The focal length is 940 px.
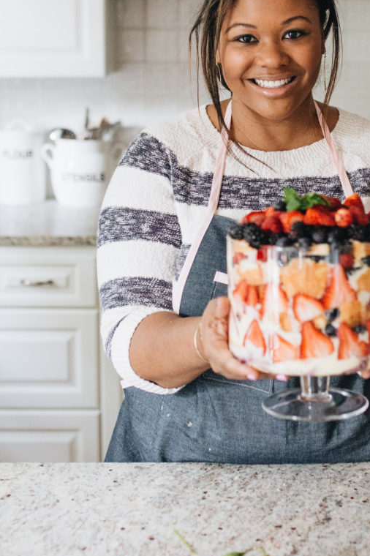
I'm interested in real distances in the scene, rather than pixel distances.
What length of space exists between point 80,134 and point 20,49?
0.34m

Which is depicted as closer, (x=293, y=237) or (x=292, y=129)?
(x=293, y=237)

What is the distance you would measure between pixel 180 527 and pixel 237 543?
0.24 feet

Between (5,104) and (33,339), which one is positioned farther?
(5,104)

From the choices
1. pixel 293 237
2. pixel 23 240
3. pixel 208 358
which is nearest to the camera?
pixel 293 237

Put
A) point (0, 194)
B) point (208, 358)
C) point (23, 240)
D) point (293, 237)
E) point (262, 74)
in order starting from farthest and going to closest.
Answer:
point (0, 194)
point (23, 240)
point (262, 74)
point (208, 358)
point (293, 237)

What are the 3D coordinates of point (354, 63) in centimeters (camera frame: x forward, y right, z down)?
(294, 54, -68)

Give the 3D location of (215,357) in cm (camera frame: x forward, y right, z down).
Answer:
(102, 3, 9)

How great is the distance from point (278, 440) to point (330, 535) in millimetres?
279

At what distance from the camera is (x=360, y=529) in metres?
1.08

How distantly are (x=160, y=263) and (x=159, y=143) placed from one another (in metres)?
0.19

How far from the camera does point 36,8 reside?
2615 mm

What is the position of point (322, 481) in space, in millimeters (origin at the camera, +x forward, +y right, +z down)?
(1212, 175, 259)

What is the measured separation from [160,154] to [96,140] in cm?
143

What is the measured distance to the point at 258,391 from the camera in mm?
1369

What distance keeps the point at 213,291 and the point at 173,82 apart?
67.1 inches

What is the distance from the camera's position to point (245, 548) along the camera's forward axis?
1.04 meters

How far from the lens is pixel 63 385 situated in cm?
252

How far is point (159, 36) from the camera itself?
2.94 m

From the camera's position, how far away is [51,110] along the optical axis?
3.00 metres

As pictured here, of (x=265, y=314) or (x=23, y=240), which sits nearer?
(x=265, y=314)

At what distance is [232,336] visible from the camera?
38.7 inches

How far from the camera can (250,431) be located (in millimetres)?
1349
